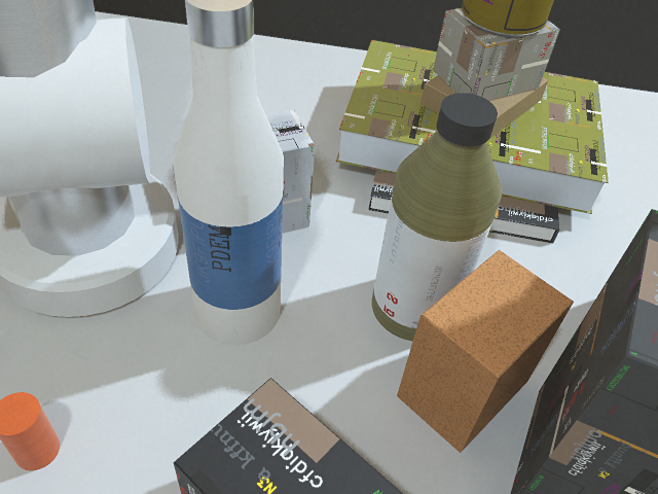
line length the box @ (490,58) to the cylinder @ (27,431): 40.0 cm
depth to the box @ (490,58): 48.4 cm
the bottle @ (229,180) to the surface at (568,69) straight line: 236.6 cm
